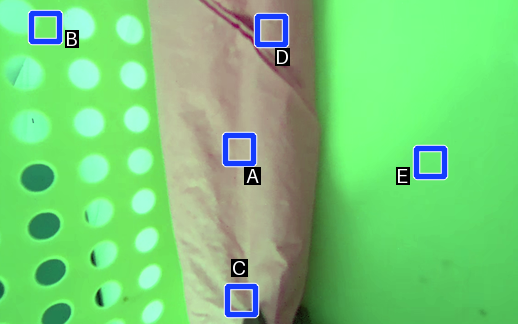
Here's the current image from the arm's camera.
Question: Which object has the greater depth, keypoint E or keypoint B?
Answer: keypoint B

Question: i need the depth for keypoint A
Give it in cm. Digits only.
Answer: 7.7

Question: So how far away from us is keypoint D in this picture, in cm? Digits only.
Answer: 6.7

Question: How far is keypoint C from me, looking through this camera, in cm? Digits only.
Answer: 8.6

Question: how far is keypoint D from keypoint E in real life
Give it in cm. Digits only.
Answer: 4.3

